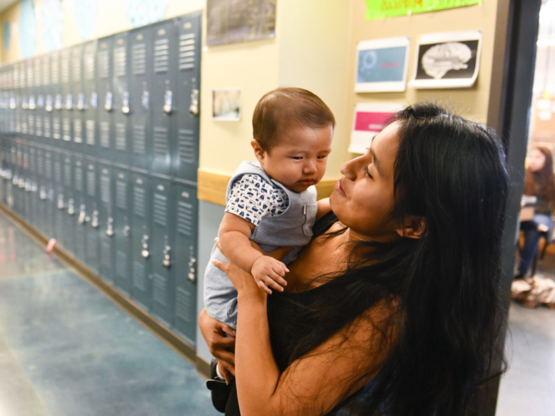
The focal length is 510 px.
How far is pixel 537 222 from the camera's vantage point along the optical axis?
15.2 ft

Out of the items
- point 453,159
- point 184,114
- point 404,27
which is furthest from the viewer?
point 184,114

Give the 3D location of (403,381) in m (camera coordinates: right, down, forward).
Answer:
(0.22, 0.30, 0.90)

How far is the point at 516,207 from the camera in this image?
73.9 inches

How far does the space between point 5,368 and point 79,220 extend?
1925 millimetres

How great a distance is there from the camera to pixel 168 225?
3.17 m

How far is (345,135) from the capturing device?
7.70ft

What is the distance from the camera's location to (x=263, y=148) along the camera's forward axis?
123 centimetres

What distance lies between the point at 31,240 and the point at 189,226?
135 inches

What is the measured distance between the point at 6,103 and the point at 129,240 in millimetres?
4065

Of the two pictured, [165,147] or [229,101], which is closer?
[229,101]

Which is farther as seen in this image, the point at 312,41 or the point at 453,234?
the point at 312,41

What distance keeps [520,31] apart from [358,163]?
1138 mm

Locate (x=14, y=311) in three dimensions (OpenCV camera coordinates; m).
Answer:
(-1.90, 0.74, 3.50)

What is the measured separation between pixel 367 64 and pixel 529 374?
7.02 ft

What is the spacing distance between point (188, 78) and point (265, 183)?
1892 millimetres

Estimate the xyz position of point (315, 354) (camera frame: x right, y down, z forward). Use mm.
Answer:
(66, 255, 883)

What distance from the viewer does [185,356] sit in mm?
3015

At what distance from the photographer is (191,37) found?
2.82 metres

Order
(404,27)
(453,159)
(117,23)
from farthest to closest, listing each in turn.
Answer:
(117,23), (404,27), (453,159)

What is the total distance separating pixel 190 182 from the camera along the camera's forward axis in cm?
291

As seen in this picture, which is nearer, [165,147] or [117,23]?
[165,147]

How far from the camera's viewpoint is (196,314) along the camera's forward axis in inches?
117
